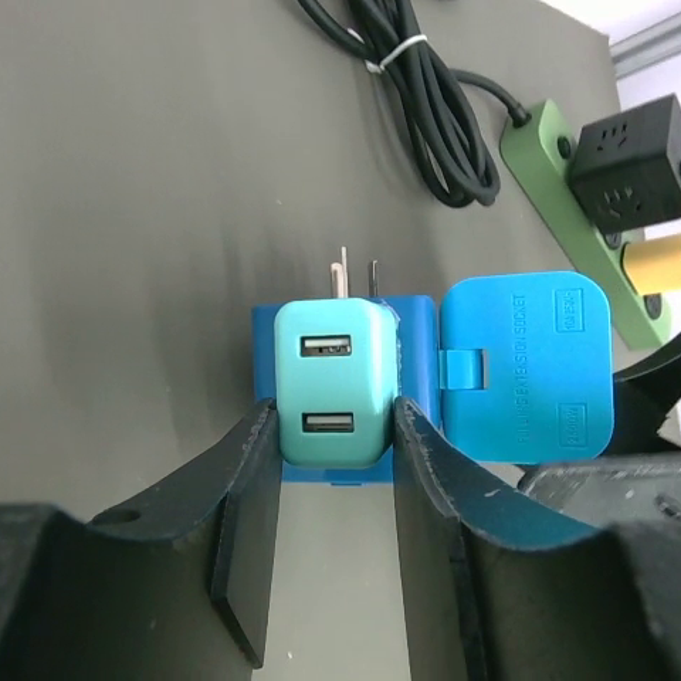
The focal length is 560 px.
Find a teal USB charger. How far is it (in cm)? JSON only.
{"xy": [335, 344], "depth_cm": 13.0}
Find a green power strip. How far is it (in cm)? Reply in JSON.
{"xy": [531, 152], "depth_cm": 36.7}
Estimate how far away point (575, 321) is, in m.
0.182
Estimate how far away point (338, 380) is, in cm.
13.0
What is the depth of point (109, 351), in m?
0.185
